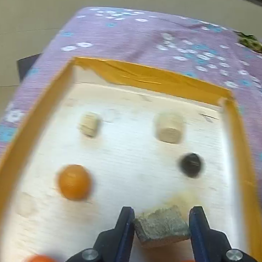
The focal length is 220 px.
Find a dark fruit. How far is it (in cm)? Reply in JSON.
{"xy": [191, 163], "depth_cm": 22.5}
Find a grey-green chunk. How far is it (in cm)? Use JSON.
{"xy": [162, 228], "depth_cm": 10.2}
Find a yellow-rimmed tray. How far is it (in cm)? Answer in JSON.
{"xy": [239, 138], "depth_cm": 24.8}
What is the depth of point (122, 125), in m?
0.258
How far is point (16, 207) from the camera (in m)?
0.167
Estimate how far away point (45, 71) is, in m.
0.294
